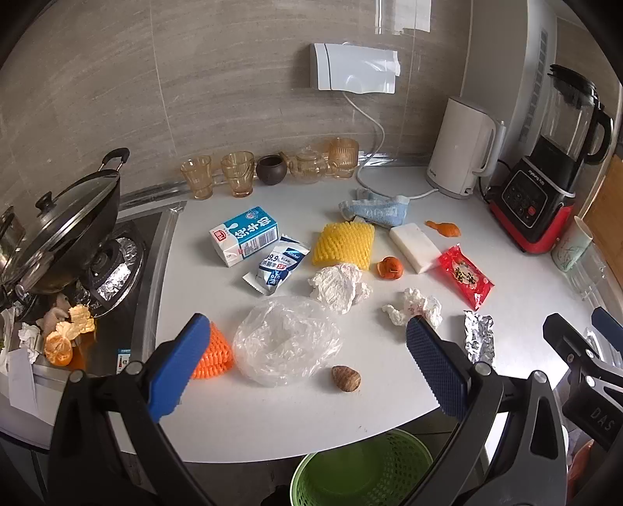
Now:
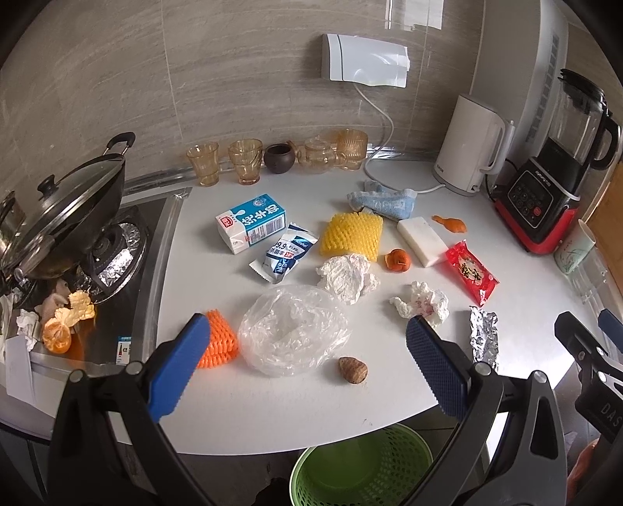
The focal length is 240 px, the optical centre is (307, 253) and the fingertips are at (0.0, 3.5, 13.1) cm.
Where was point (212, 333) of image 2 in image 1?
[209, 342]
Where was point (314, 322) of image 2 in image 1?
[306, 332]
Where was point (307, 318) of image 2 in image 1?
[299, 329]
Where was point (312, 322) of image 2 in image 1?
[304, 333]
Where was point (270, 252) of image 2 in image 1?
[263, 264]
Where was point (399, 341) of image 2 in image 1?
[393, 348]
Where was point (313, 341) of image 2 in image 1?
[305, 351]
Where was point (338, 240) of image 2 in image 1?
[330, 250]
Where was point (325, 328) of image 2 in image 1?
[317, 338]
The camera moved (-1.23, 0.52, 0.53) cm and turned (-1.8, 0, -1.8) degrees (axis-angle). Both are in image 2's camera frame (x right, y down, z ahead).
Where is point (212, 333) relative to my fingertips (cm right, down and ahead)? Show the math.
Same point in image 1: (209, 342)
Lens distortion: too large to triangulate
Depth by eye ≈ 25.8 cm
Right of the camera ≈ -11.2 cm
Down from the camera ≈ 9.6 cm
From the fingertips = (right, down, depth) − fingertips = (-11.2, 9.6, 25.8) − (0.0, 3.5, 13.1) = (-11.2, 6.1, 12.7) cm
If I closed now, would that point be between the fingertips? no
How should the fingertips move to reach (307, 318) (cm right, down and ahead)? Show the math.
Same point in image 1: (299, 329)
Lens distortion: small
With the camera's turn undone = (299, 329) rotated by (1.8, 0, 1.8) degrees = (297, 320)
Parallax in x = 297 − 307 = -10 px
Pixels from centre = 297 − 307 = -10 px
Depth = (focal length × move right − pixels from centre × move ahead) ÷ parallax = (240 × (-1.23) − (-10) × 0.53) ÷ (-10) = (-295.2 − (-5.3)) ÷ (-10) = -289.9 ÷ (-10) = 29.0 cm
Right of the camera ≈ 0.0 cm
Down from the camera ≈ 8.1 cm
From the fingertips = (right, down, depth) − fingertips = (0.0, 8.1, 29.0) − (0.0, 3.5, 13.1) = (0.0, 4.6, 15.9) cm
If I closed now, would that point be between the fingertips? no
